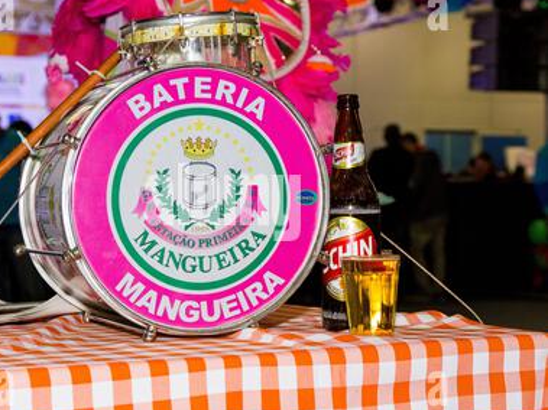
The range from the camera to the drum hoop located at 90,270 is 2.00 m.
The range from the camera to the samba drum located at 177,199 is 2.03 m.
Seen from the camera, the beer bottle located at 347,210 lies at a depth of 2.14 m.
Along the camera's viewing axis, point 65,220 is 2.00 m out.
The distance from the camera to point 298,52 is 2.56 m.
